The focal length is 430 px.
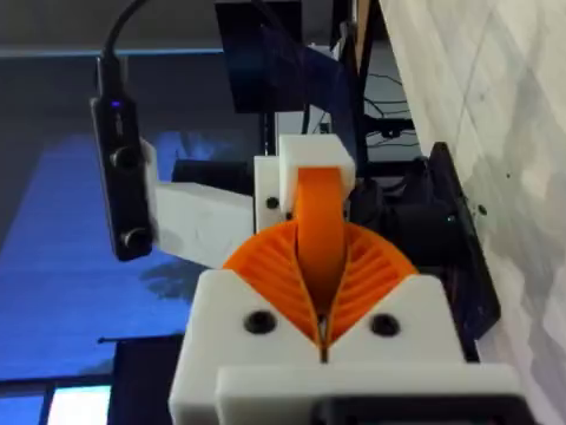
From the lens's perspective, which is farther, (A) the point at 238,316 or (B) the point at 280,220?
(B) the point at 280,220

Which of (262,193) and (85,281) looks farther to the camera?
(85,281)

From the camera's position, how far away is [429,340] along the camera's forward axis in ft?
0.336

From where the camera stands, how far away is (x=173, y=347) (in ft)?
5.970

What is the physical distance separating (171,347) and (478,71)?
67.76 inches

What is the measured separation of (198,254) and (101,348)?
6.954 ft

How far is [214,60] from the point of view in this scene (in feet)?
9.813

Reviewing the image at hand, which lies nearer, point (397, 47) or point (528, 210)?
point (528, 210)

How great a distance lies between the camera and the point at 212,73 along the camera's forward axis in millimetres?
2944

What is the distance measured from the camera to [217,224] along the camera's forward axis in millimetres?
307

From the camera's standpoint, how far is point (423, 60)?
0.510 metres

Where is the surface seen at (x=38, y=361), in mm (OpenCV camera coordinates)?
(-1165, 713, 2155)

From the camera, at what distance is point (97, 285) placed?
2.318 m

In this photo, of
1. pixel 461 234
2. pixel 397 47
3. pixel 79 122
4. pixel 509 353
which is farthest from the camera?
pixel 79 122

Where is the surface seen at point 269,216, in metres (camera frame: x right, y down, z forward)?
(-0.008, 0.002, 0.269)

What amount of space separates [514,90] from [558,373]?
203 millimetres

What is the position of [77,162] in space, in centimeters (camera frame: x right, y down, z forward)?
(-122.1, -30.0, 265.6)

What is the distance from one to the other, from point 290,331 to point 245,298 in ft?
0.058

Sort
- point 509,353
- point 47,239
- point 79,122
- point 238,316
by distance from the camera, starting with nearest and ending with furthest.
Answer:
1. point 238,316
2. point 509,353
3. point 47,239
4. point 79,122

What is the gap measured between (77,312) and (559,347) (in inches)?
93.04

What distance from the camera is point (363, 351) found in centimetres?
10.0

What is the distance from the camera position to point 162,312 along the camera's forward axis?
2.247 meters

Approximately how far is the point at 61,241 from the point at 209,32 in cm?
161.0
